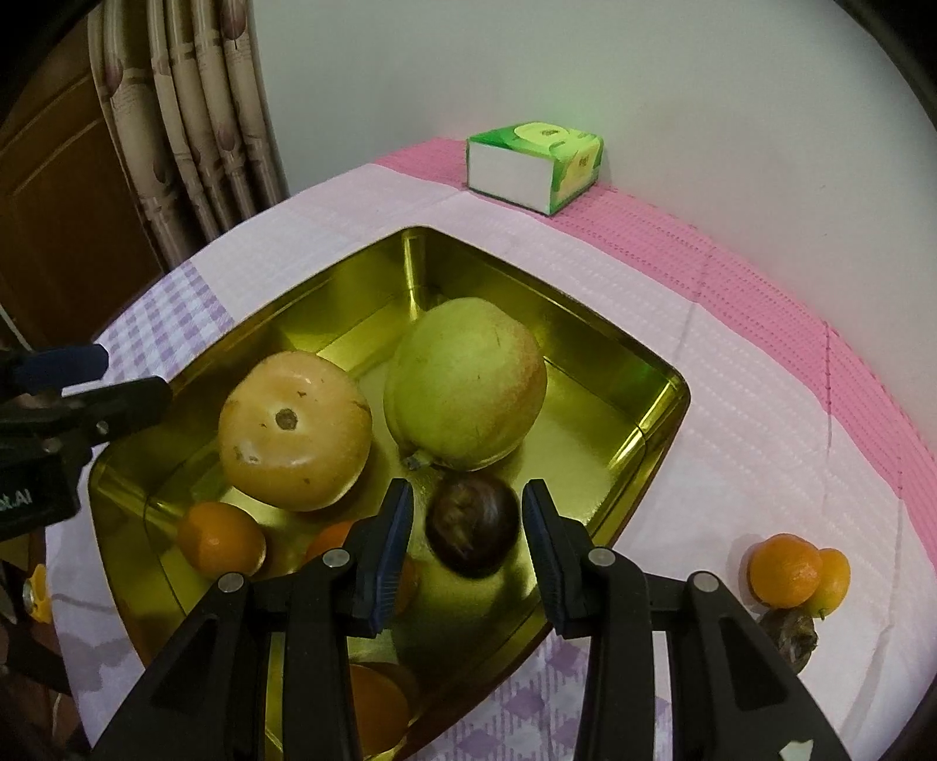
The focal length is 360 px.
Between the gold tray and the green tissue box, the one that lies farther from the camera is the green tissue box.
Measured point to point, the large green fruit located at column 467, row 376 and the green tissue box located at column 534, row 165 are 251 millimeters apart.
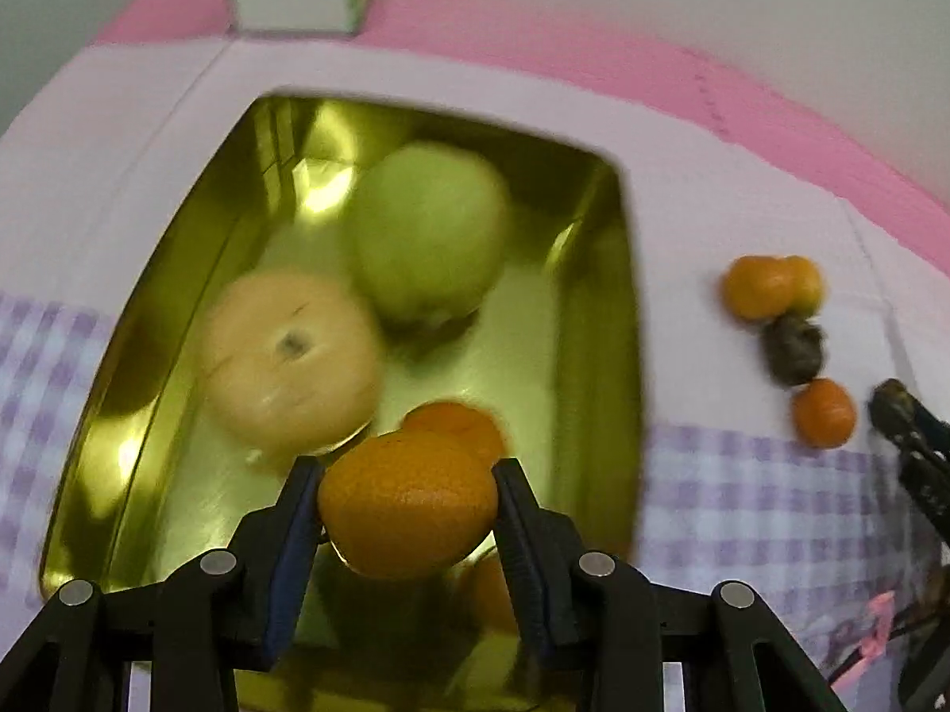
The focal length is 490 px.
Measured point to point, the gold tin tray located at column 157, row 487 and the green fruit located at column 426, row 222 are 143 millimeters apart.
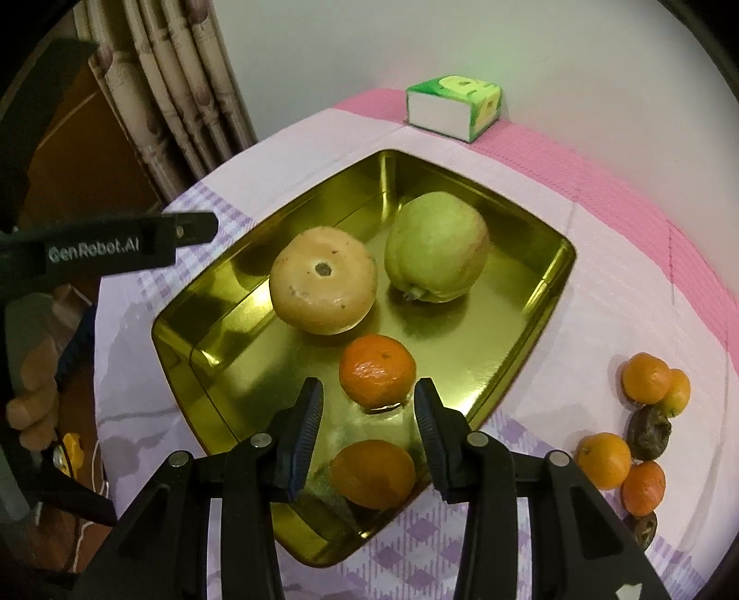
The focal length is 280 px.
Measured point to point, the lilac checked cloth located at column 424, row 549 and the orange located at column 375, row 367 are 111 millimeters apart.
